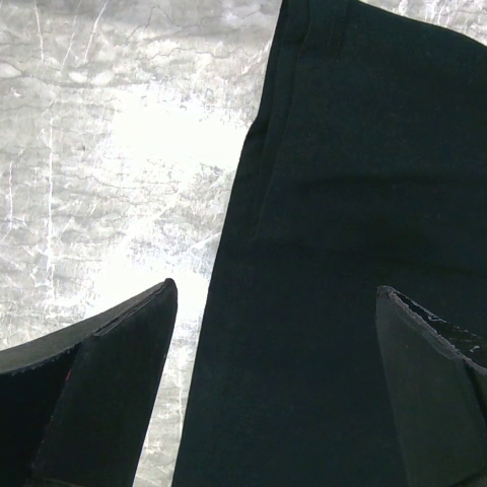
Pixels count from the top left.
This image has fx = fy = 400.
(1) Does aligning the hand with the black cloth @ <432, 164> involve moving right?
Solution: Yes
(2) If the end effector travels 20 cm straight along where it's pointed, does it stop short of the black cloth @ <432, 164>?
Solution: No
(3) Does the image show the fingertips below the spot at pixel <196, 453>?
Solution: No
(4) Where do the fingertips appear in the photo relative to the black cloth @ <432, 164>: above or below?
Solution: Below
